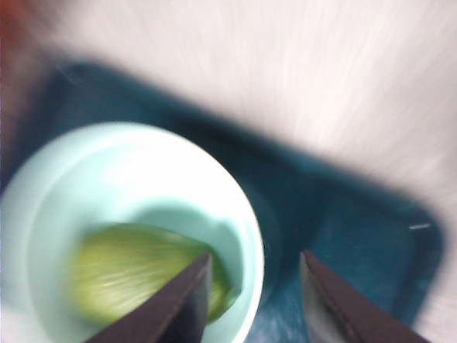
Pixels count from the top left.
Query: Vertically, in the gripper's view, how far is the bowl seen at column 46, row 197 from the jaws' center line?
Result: up: 0.1 inches
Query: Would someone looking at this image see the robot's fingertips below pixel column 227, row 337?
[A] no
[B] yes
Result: [A] no
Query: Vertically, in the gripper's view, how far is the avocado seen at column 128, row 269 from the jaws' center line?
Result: down: 0.8 inches
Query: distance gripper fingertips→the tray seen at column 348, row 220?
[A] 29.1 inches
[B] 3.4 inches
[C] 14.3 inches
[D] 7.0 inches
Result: [B] 3.4 inches
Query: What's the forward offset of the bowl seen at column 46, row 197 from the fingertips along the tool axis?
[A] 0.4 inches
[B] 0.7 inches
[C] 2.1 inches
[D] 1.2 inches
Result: [C] 2.1 inches
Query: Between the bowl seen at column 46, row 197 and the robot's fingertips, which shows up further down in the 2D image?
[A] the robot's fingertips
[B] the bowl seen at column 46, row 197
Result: [A] the robot's fingertips
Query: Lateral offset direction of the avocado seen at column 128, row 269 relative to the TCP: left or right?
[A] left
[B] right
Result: [A] left
